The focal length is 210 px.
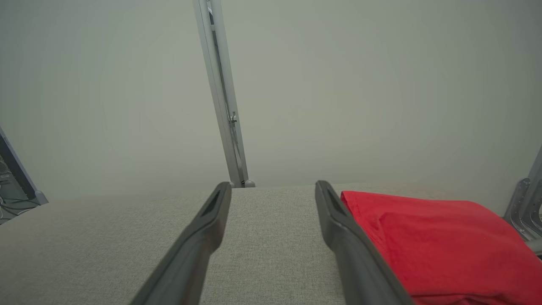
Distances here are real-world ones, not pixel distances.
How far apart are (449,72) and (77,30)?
3.862 ft

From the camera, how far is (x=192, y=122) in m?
0.745

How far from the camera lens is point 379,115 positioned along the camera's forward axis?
65.8 centimetres

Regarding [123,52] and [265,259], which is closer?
[265,259]

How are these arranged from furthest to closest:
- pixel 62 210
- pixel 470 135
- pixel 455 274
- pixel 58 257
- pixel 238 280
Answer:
1. pixel 470 135
2. pixel 62 210
3. pixel 58 257
4. pixel 238 280
5. pixel 455 274

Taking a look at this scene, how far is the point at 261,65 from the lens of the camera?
2.135ft

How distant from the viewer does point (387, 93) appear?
63.0cm

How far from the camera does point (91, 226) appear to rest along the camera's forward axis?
1.352 feet

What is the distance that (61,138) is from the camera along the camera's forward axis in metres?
0.835

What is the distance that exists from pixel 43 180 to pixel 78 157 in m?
0.285

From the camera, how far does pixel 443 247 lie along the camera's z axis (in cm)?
22.1

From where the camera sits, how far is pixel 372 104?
0.647 m

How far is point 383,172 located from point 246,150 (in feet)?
1.632

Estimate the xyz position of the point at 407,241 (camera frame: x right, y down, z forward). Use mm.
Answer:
(153, 82, 229)

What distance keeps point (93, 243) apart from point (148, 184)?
0.565 meters

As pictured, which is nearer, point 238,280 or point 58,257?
point 238,280

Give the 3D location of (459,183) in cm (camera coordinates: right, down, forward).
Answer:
(66.0, 5.1, 70.6)

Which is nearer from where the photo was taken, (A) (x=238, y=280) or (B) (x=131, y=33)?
(A) (x=238, y=280)

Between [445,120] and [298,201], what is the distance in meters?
0.574

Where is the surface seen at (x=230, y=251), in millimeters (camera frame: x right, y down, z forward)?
(-58, 123, 308)

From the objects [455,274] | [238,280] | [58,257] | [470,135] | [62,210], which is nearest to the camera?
[455,274]

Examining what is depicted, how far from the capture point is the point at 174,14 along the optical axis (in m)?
0.614

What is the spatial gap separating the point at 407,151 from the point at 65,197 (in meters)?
1.477
